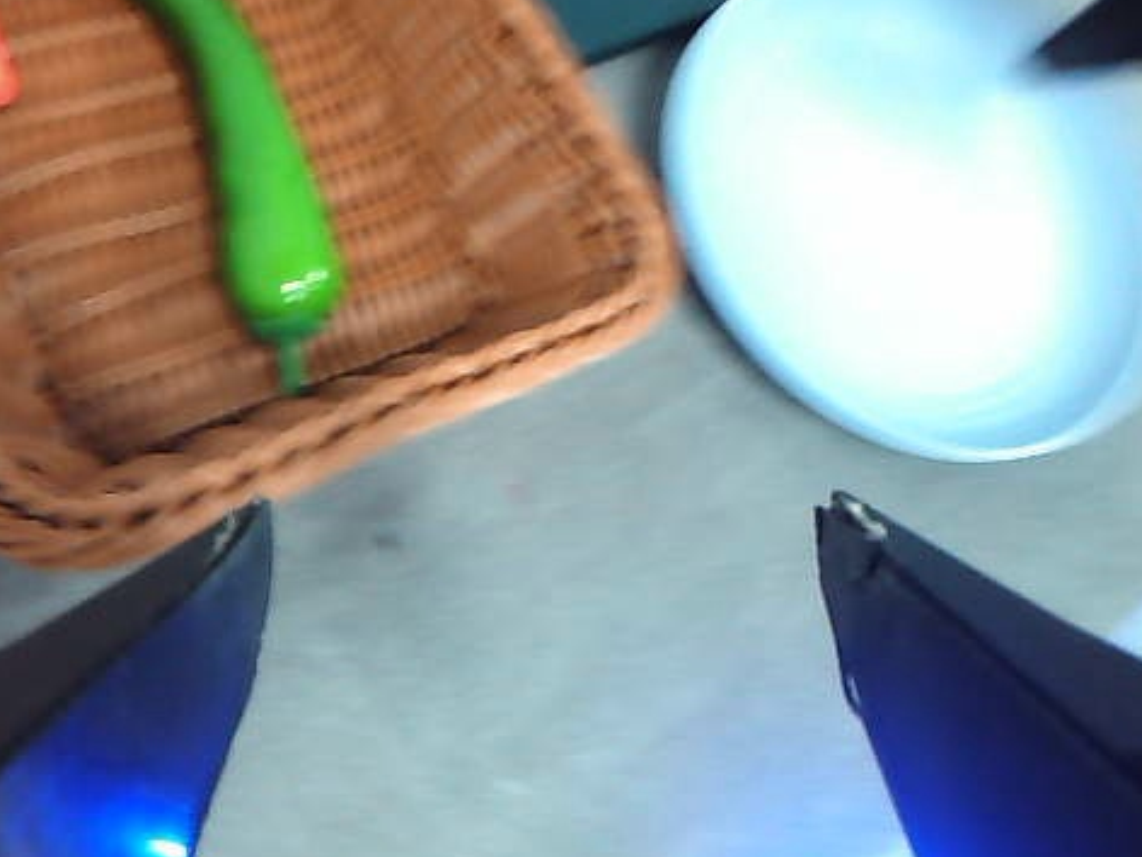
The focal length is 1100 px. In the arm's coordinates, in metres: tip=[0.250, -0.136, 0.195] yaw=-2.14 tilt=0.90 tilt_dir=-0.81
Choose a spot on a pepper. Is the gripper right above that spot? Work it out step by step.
Pepper: at (243, 141)
Spot straight below the gripper: (354, 748)
Offset right in the picture ≈ -0.049 m
Offset up in the picture ≈ 0.153 m
Picture right, in the arm's axes = (cos(yaw), sin(yaw)) = (cos(-2.14), sin(-2.14)) = (-0.539, -0.842)
Picture up, in the arm's axes = (-sin(yaw), cos(yaw)) = (0.842, -0.539)
Move = offset right × picture right + offset up × picture up = -0.049 × (-0.539, -0.842) + 0.153 × (0.842, -0.539) = (0.155, -0.041) m
New position = tip + move = (0.250, -0.136) + (0.155, -0.041) = (0.405, -0.177) m
Length of the move = √(0.155² + (-0.041)²) = 0.160 m
Lined up (within 0.02 m)? 0.160 ≥ 0.02, so no
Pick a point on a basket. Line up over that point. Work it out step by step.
Basket: at (557, 165)
Spot straight below the gripper: (354, 748)
Offset right in the picture ≈ 0.040 m
Offset up in the picture ≈ 0.156 m
Picture right, in the arm's axes = (cos(yaw), sin(yaw)) = (cos(-2.14), sin(-2.14)) = (-0.539, -0.842)
Picture up, in the arm's axes = (-sin(yaw), cos(yaw)) = (0.842, -0.539)
Move = offset right × picture right + offset up × picture up = 0.040 × (-0.539, -0.842) + 0.156 × (0.842, -0.539) = (0.110, -0.118) m
New position = tip + move = (0.250, -0.136) + (0.110, -0.118) = (0.360, -0.254) m
Length of the move = √(0.110² + (-0.118)²) = 0.161 m
Already lined up (within 0.02 m)? 0.161 ≥ 0.02, so no
